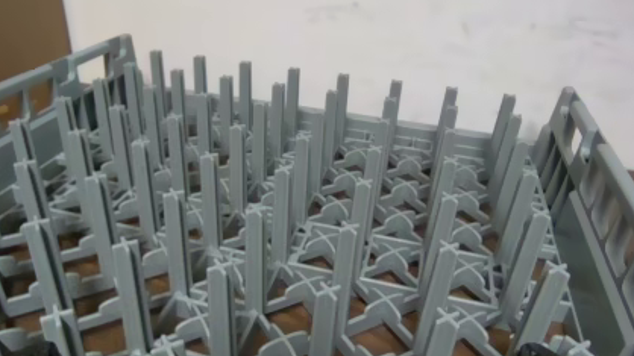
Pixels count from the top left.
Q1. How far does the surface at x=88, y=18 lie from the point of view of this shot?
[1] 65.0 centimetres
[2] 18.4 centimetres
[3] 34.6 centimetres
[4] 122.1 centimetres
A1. 1

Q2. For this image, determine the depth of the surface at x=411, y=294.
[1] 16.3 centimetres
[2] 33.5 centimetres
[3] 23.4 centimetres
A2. 2

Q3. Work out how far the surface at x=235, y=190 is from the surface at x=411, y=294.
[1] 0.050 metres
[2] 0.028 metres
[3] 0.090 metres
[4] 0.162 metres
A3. 4

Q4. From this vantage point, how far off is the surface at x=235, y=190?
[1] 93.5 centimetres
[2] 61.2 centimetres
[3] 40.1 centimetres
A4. 3

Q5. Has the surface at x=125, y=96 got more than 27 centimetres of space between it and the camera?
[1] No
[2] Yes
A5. 2

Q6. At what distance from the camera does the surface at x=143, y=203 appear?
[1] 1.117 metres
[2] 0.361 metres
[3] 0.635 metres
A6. 2

